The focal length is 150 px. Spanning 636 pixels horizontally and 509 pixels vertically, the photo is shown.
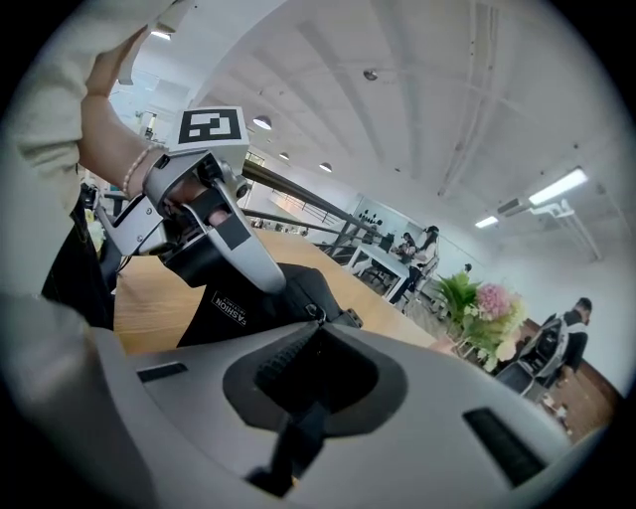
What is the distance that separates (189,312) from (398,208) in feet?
20.507

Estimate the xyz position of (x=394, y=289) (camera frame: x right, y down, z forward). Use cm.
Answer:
(94.7, 48.5, 176.3)

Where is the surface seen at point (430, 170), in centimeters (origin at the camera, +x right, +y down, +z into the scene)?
(340.3, -248.6, 363.7)

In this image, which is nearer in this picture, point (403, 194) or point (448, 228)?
point (448, 228)

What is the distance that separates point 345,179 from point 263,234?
20.294 feet

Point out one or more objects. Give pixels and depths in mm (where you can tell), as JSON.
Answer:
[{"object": "small metal zip ring", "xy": [316, 314]}, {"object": "bag", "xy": [224, 316], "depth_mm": 112}]

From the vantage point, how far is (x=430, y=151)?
2926 millimetres

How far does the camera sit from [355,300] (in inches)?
20.26

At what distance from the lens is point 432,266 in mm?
2212

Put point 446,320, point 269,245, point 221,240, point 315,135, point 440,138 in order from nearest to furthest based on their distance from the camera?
point 221,240
point 269,245
point 440,138
point 446,320
point 315,135

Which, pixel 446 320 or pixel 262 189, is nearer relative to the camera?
pixel 446 320

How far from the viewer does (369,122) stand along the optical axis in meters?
3.261

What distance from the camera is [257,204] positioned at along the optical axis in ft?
21.532

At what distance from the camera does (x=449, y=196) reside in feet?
12.925

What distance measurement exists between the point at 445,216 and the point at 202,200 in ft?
20.827

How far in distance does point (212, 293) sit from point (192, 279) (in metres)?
0.024

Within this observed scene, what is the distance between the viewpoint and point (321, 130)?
461.7cm

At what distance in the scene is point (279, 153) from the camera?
6175mm
